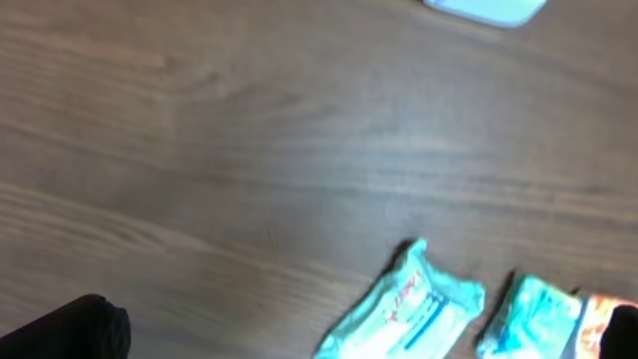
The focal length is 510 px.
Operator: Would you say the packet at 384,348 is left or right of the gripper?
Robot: right
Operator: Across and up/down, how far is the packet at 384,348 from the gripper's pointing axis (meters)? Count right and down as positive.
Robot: (0.018, 0.219)
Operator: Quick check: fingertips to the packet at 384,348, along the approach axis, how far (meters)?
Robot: 0.194
